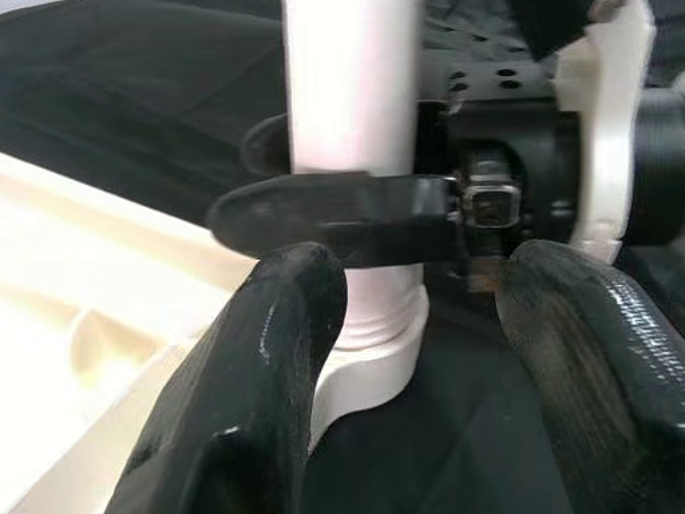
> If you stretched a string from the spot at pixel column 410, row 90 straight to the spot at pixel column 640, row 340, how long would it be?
4.2 inches
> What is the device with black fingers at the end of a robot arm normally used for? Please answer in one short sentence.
It is normally used to grasp and hold objects.
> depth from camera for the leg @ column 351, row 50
5.6 inches
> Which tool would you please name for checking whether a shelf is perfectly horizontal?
A spirit level
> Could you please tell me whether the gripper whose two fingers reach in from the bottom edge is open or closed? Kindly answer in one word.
Open
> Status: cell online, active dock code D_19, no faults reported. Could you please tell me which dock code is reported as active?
D_19
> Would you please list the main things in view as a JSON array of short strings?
["black gripper fingers", "second robot gripper", "white cylinder with a rounded base", "white panel or tray", "black cloth"]
